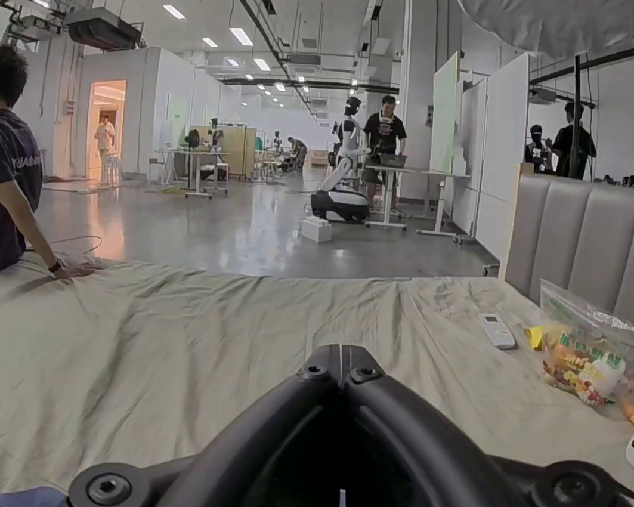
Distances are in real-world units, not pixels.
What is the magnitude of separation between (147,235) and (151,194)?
2.460 metres

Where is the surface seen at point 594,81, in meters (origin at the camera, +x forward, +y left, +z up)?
(5.801, -7.058, 4.129)

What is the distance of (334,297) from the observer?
0.875 metres

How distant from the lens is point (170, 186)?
575.3 centimetres

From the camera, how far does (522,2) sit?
0.723 metres

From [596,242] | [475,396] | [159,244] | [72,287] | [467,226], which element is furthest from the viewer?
[467,226]

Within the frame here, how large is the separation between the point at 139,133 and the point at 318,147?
3.825m

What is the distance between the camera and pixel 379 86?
21.172 ft

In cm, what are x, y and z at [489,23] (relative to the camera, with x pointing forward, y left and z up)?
(86.1, -58.3, 76.8)

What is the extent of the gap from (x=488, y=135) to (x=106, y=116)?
7410mm

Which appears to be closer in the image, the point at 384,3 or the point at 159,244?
the point at 159,244

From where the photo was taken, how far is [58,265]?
85.1 cm

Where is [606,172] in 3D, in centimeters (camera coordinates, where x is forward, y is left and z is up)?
(596.9, -698.2, 171.4)

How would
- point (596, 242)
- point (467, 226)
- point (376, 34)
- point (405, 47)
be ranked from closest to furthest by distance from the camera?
1. point (596, 242)
2. point (467, 226)
3. point (405, 47)
4. point (376, 34)

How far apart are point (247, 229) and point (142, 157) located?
4.220 meters

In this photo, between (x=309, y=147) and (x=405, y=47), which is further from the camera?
(x=309, y=147)

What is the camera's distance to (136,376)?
19.66 inches

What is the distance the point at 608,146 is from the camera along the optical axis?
577.4 cm

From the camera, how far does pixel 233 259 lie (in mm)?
2709

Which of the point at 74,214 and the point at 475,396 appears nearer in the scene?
the point at 475,396

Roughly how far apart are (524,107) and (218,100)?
20.874 ft

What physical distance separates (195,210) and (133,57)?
173.68 inches

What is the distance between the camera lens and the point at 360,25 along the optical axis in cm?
630.2
